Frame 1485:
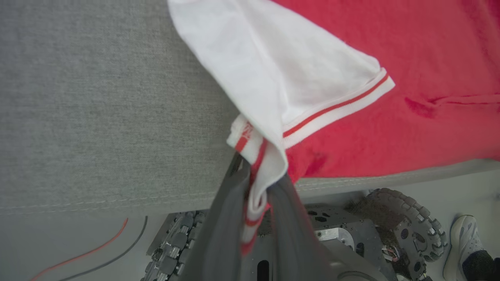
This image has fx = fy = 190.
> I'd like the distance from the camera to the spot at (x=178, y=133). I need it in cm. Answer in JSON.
{"result_cm": 11.9}
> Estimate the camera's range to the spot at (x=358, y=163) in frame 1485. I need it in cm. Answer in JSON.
{"result_cm": 15.4}
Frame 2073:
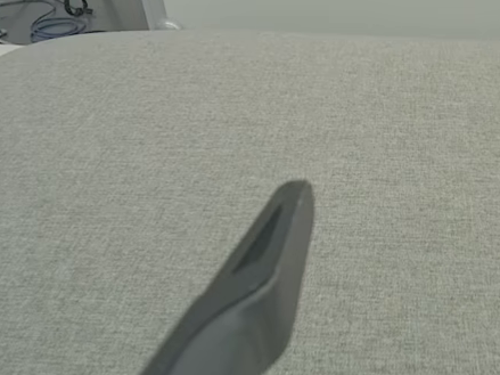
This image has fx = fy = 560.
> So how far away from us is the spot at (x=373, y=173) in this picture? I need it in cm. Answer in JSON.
{"result_cm": 28.8}
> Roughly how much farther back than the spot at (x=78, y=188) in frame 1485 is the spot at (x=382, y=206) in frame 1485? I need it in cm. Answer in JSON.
{"result_cm": 32.0}
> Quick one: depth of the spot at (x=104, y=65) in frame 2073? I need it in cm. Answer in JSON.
{"result_cm": 44.0}
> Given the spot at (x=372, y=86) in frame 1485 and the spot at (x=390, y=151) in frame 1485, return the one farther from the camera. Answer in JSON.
{"result": "spot at (x=390, y=151) in frame 1485"}
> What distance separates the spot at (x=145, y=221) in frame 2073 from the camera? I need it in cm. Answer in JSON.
{"result_cm": 28.8}
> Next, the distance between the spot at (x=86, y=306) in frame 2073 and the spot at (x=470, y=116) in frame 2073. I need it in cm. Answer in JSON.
{"result_cm": 22.5}
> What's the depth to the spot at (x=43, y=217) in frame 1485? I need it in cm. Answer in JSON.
{"result_cm": 10.4}
